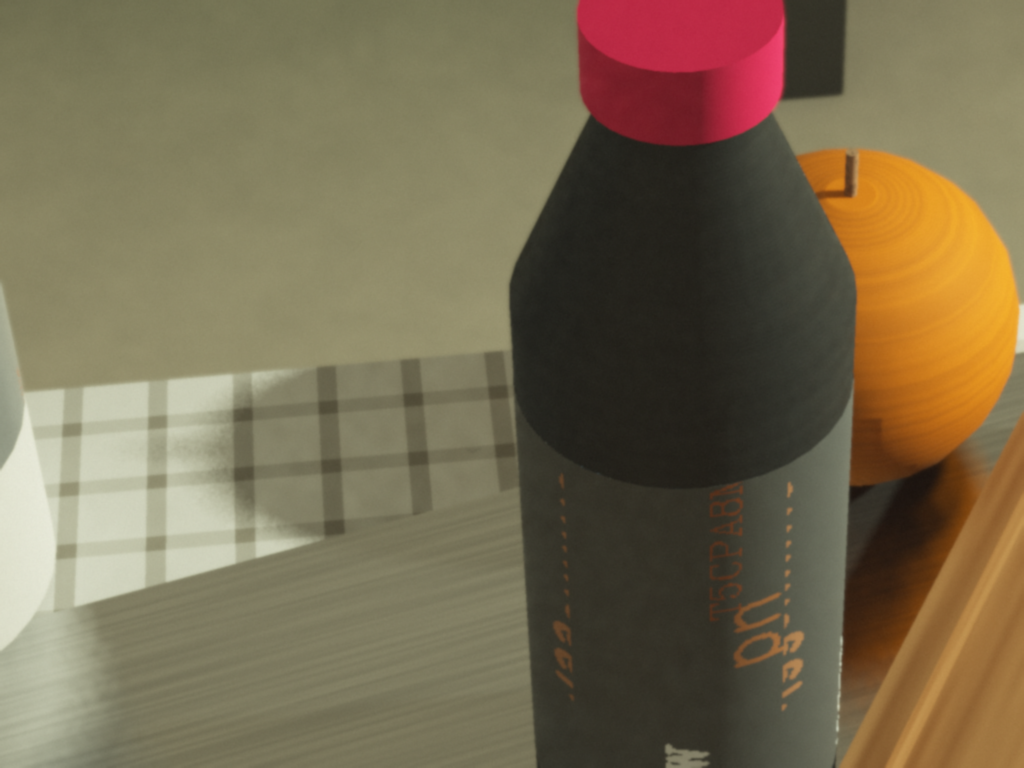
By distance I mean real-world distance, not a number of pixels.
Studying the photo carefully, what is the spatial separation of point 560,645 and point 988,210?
62.13 inches

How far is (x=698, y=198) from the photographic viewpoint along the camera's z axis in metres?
0.425

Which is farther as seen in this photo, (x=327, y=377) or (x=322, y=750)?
(x=327, y=377)

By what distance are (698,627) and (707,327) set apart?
6.0 cm

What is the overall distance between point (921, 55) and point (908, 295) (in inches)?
64.60

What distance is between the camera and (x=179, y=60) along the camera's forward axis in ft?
7.211

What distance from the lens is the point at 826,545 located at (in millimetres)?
473

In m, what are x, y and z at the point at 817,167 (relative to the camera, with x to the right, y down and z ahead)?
(0.060, -0.043, 0.572)

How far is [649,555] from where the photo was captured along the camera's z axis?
45.8 centimetres

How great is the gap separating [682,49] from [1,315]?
0.591ft

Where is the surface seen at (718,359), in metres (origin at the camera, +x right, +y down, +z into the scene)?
(0.031, -0.004, 0.434)

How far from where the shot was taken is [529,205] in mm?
2049

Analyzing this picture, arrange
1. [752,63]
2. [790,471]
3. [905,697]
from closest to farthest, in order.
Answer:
1. [752,63]
2. [790,471]
3. [905,697]

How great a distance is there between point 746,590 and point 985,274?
0.405 ft

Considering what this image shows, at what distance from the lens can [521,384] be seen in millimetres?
458

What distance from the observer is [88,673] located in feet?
1.854

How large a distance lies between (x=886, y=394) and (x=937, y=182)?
47 mm

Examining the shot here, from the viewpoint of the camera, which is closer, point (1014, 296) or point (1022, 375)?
point (1014, 296)

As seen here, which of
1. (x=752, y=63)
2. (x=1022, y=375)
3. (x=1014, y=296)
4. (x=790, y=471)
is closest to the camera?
(x=752, y=63)

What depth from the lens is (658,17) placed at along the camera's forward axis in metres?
0.420

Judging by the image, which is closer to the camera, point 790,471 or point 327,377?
point 790,471

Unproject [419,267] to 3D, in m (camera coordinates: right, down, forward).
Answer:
(-0.064, -0.080, 2.004)

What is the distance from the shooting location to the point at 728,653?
47.4cm
